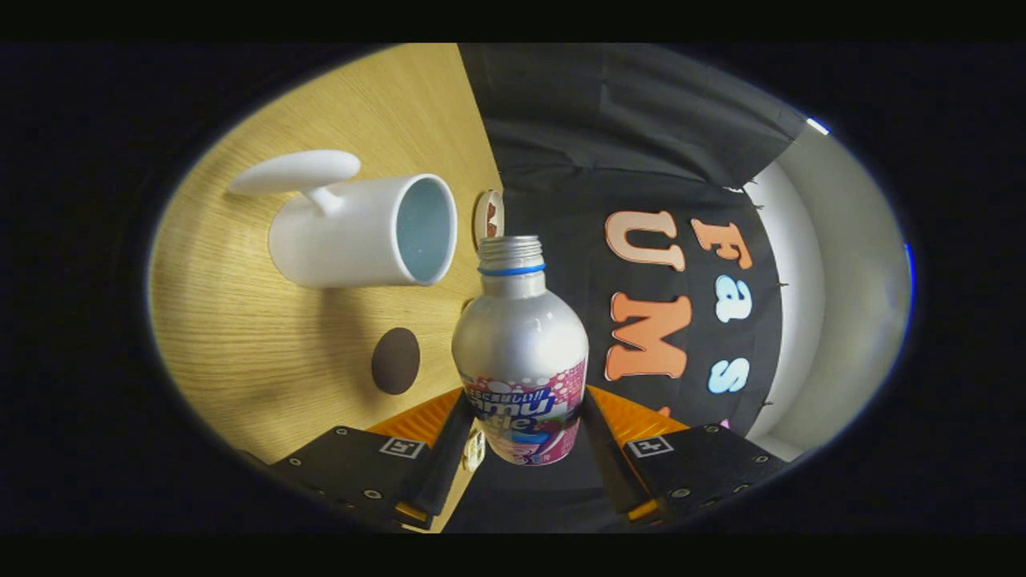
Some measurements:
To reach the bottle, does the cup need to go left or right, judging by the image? right
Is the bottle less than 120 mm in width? Yes
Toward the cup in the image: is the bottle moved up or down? up
